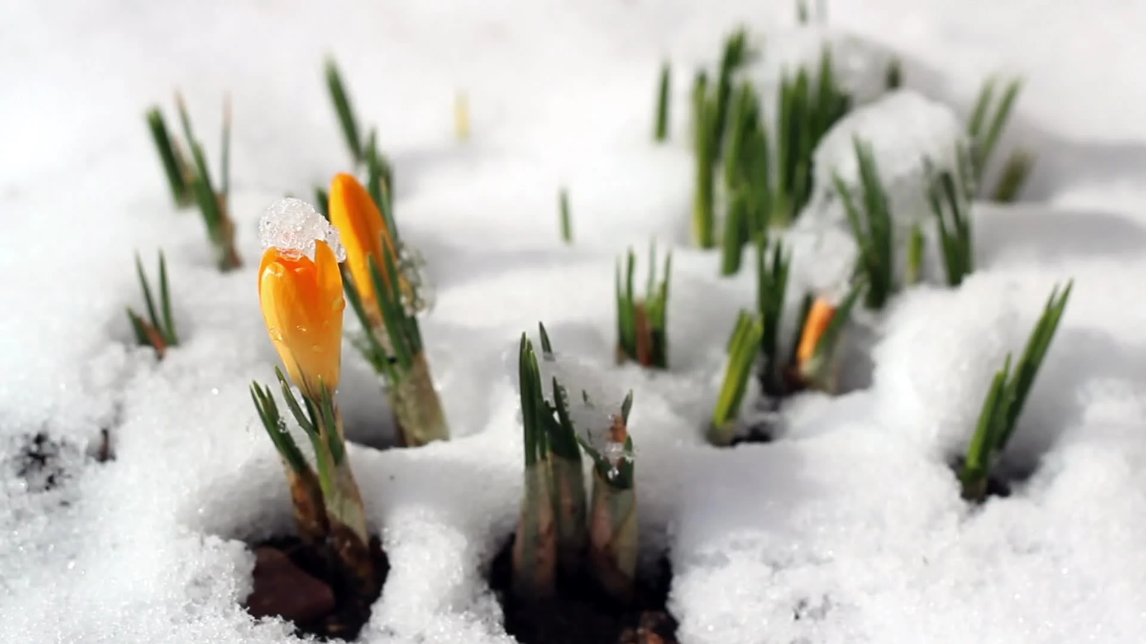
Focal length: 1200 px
[request] Check the length of the clump of green shoots near column 563, row 494.
[reply] Approximately 7.1 cm.
[request] To grasp the clump of green shoots near column 563, row 494, what opening width is needed?
[reply] Approximately 2.8 cm.
[request] open gripper how much for the emerging sprout near column 320, row 418?
[reply] Approximately 1.8 cm.
